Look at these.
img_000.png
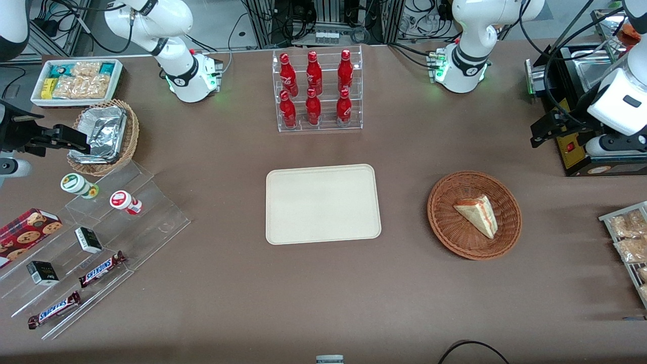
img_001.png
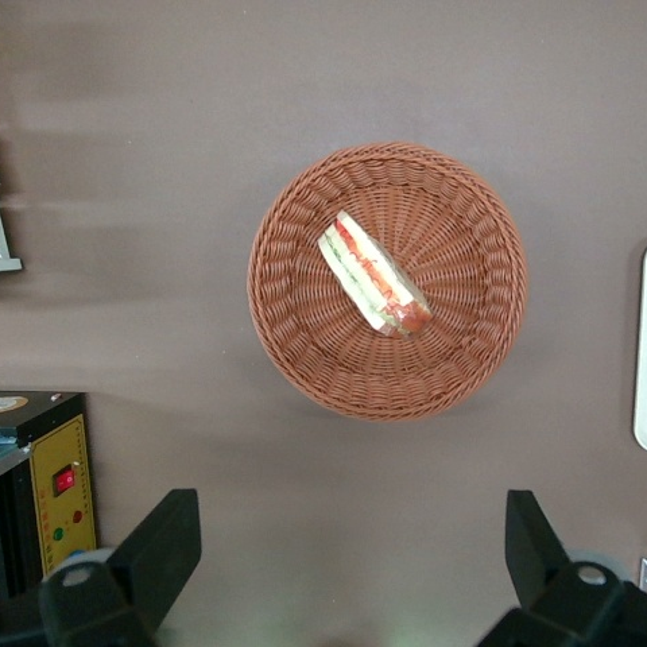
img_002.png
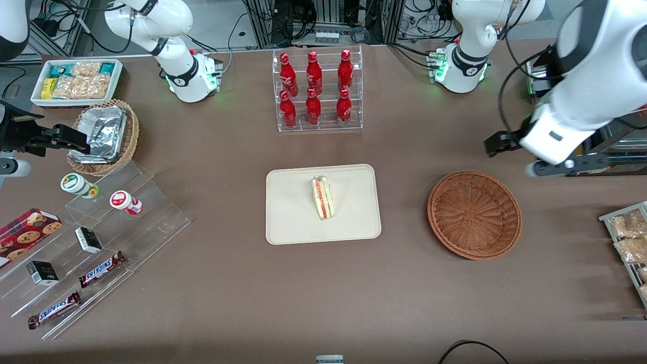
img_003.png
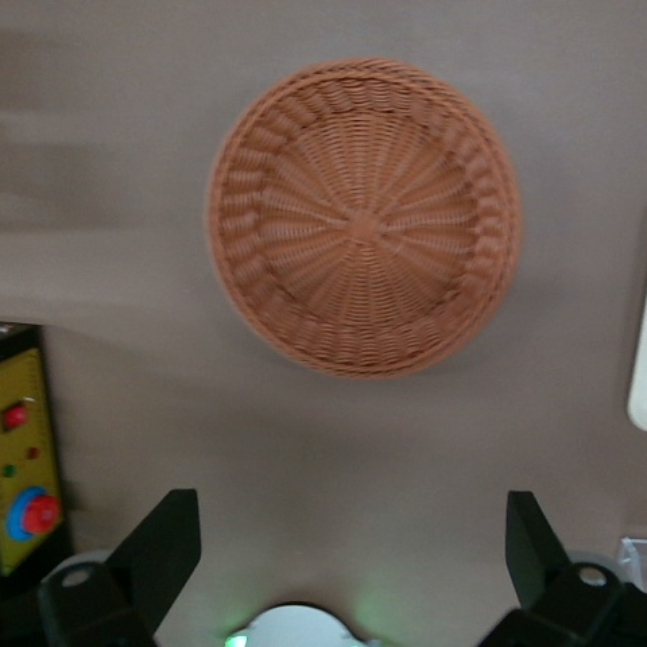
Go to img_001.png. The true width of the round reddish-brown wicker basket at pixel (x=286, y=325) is 29.0cm.
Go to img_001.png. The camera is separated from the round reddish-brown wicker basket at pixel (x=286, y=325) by 58.2cm.
